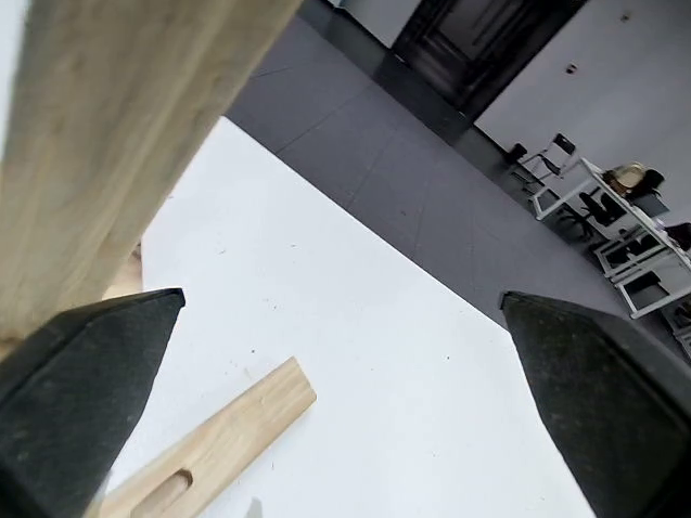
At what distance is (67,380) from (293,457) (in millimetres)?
198

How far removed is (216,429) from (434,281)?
366 millimetres

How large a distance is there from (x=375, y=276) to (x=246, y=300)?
17.6 cm

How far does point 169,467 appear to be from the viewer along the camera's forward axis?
0.539ft

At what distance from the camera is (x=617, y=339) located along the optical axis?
6.0 cm

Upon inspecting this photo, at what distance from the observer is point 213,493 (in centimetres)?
16.7

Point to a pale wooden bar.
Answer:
(107, 139)

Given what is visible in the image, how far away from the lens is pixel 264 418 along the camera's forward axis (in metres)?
0.208

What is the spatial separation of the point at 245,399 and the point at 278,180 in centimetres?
28.5

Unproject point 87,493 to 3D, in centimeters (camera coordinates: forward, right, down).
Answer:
(5.9, -4.9, 4.4)

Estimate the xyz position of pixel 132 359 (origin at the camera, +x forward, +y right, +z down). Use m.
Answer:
(0.075, -0.049, 0.023)

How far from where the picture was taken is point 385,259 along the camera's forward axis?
0.445 m

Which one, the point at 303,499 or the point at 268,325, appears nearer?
the point at 303,499

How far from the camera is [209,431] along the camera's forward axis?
0.185 meters

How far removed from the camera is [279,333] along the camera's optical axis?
0.277 m

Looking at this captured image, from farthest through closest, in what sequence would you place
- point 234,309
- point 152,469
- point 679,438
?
point 234,309 > point 152,469 > point 679,438

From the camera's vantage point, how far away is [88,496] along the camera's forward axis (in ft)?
0.193

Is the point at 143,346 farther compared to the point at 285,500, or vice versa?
the point at 285,500
